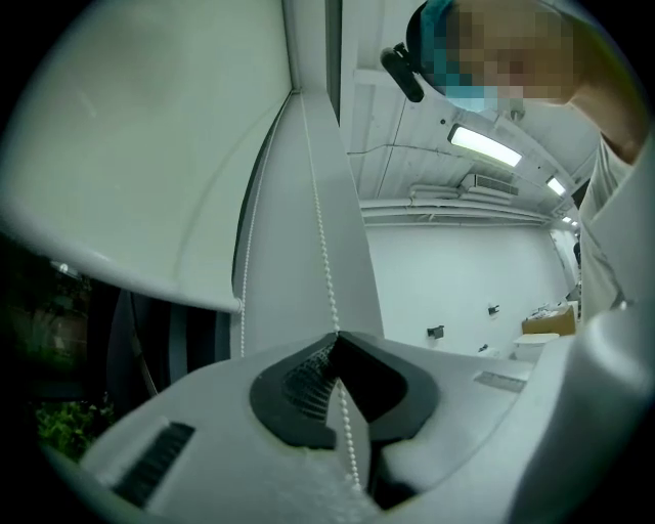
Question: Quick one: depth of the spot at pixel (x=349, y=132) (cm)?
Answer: 99.5 cm

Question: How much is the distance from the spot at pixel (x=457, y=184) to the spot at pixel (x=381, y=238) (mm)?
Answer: 1409 mm

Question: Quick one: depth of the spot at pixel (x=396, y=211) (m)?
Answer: 1.670 m

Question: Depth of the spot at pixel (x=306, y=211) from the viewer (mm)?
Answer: 270 mm

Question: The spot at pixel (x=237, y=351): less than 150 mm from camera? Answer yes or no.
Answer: No

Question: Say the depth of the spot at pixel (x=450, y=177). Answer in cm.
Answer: 157.9 cm

